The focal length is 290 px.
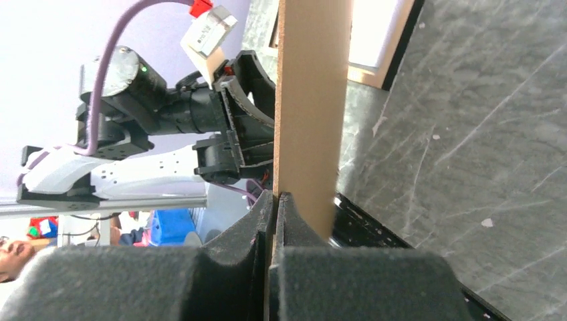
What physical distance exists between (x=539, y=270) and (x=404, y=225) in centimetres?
13.3

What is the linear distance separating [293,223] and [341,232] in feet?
1.216

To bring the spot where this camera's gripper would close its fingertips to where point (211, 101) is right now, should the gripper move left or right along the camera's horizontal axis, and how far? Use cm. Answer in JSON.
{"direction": "left", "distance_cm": 8.1}

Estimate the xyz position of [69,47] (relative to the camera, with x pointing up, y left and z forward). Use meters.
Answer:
(0.236, 0.462, 0.605)

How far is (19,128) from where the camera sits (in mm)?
612

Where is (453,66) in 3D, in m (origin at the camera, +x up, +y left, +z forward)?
(0.105, -0.187, 0.326)

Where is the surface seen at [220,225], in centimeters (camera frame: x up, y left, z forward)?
(-18.5, 19.1, 81.5)

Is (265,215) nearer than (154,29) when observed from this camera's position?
Yes

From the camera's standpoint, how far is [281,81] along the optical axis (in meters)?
0.126

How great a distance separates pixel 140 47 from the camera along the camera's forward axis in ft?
2.205

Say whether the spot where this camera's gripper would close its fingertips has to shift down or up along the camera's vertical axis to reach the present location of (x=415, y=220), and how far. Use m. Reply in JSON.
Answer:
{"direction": "down", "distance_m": 0.055}

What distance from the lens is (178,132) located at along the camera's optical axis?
35.0 centimetres

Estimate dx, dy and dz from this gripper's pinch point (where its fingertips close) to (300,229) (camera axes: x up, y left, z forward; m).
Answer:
(-0.003, -0.009, -0.058)

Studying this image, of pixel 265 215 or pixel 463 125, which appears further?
pixel 463 125

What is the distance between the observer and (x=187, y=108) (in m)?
0.328

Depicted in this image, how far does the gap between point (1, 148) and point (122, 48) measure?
0.567 m

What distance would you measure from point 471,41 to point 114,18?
68.1cm

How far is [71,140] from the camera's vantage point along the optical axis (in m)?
0.375

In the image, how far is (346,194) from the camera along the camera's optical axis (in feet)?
1.443

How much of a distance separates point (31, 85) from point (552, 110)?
33.44 inches

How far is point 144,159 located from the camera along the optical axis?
52.6cm

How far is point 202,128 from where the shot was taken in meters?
0.343

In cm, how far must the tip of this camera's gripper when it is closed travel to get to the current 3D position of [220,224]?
71.1

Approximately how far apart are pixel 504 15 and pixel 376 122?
17.6 cm

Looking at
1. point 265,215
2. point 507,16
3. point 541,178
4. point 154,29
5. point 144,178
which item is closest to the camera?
point 265,215

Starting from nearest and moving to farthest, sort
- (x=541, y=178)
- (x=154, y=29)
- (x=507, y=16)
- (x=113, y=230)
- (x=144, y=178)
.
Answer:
(x=541, y=178) → (x=507, y=16) → (x=144, y=178) → (x=154, y=29) → (x=113, y=230)

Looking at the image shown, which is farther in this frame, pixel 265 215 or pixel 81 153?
pixel 81 153
